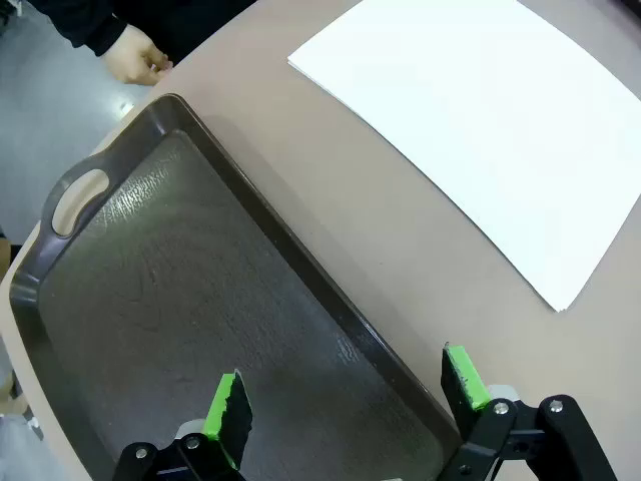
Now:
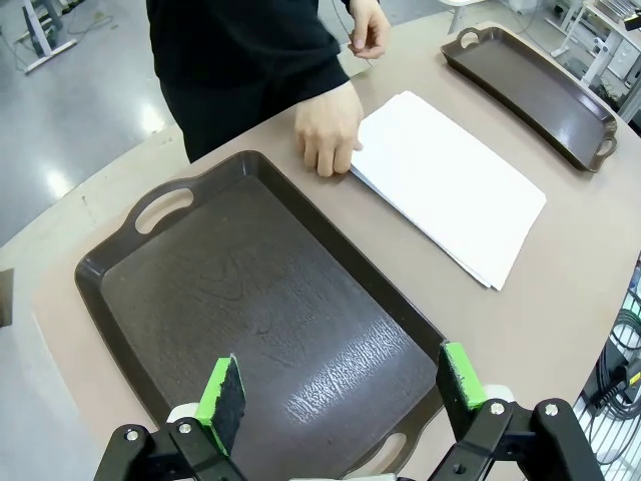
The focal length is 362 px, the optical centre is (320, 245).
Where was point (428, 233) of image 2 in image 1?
[465, 207]
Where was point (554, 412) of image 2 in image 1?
on the gripper
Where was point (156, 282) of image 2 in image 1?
[79, 299]
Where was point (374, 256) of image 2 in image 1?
[359, 255]
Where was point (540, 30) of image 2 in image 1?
out of view
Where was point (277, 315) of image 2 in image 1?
[205, 355]
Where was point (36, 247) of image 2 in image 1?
hidden
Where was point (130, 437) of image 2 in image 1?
on the gripper
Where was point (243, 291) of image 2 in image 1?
[163, 316]
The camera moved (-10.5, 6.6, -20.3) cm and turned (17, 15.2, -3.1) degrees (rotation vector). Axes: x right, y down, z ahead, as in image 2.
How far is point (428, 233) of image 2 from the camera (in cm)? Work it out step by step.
Same point in image 1: (465, 207)
Lens distortion: too large to triangulate
Depth by eye ≈ 45.4 cm
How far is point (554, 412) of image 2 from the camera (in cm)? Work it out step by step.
Same point in image 1: it moves with the camera, so can't triangulate
Depth by eye ≈ 8.3 cm
